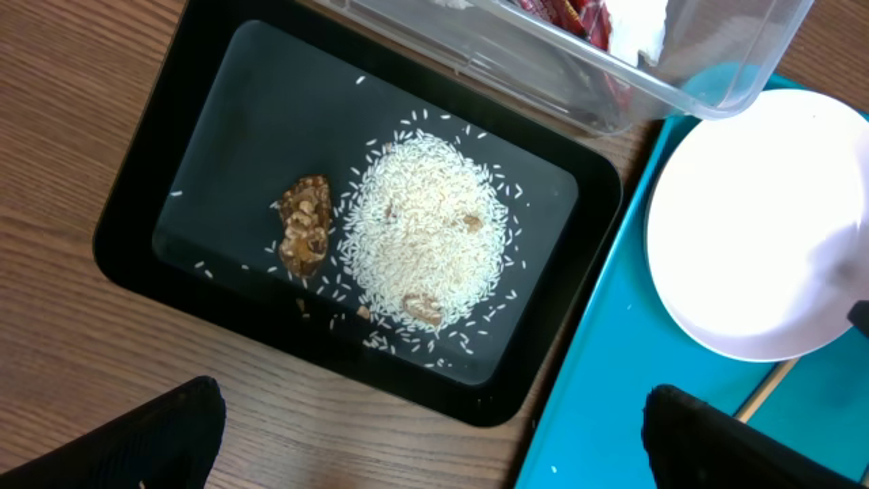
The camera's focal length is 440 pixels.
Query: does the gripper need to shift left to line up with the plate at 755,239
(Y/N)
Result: N
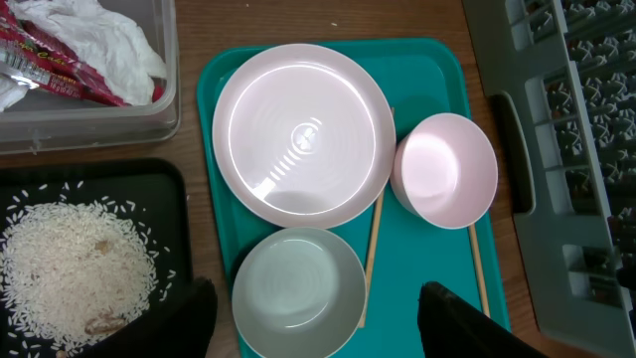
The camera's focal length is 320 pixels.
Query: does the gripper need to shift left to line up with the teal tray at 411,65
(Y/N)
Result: N
